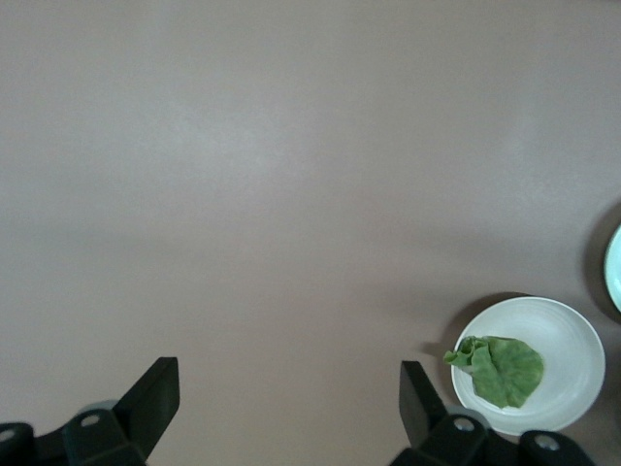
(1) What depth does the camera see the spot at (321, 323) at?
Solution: 54.5 centimeters
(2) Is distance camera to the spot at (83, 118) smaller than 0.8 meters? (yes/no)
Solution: yes
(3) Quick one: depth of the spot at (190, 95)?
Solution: 51.9 centimeters
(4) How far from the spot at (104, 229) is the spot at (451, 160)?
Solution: 50.6 centimeters
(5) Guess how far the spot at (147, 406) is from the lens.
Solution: 12.4 centimeters
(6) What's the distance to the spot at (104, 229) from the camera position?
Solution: 55.6 centimeters
